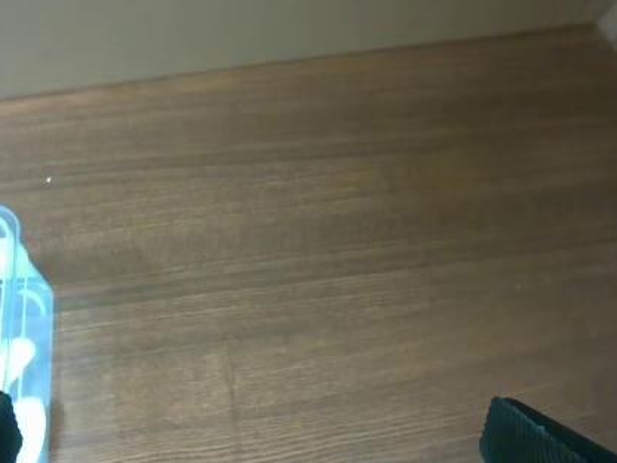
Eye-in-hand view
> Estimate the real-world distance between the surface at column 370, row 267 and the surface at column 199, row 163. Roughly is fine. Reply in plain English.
Measured point to point, the surface at column 370, row 267 and the surface at column 199, row 163 are 7 inches apart.
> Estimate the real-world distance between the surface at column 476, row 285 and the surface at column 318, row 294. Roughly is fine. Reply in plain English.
Measured point to point, the surface at column 476, row 285 and the surface at column 318, row 294 are 5 inches apart.
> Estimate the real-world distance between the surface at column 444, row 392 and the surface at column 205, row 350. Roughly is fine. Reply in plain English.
Measured point to point, the surface at column 444, row 392 and the surface at column 205, row 350 are 7 inches apart.
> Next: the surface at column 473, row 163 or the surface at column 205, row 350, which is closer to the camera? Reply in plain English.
Between the surface at column 473, row 163 and the surface at column 205, row 350, the one that comes first in depth is the surface at column 205, row 350.
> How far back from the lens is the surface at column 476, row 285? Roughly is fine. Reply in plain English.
The surface at column 476, row 285 is at a depth of 16 inches.
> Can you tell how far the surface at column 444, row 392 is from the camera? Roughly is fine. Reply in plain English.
The depth of the surface at column 444, row 392 is 14 inches.
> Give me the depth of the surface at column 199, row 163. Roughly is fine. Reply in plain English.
Relative to the camera, the surface at column 199, row 163 sits at a depth of 17 inches.
